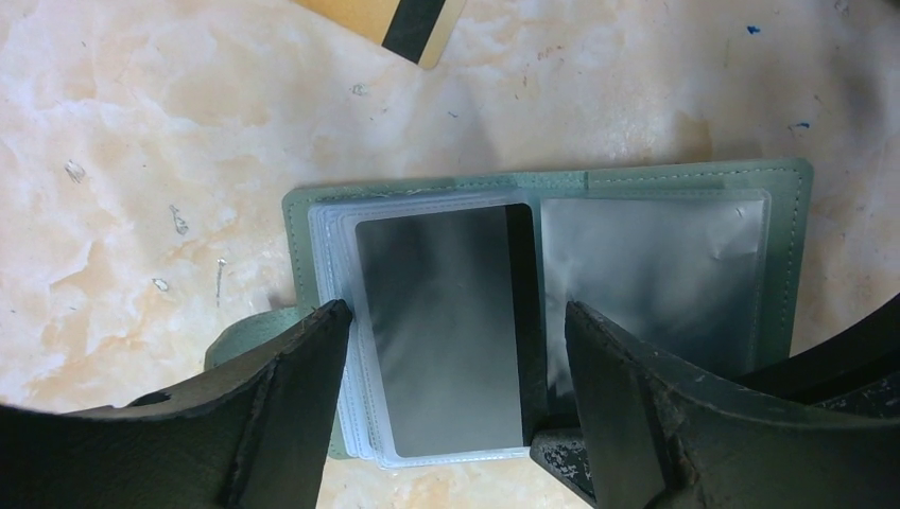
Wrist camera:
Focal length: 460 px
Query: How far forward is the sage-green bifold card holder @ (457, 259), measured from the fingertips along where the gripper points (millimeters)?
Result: approximately 12 millimeters
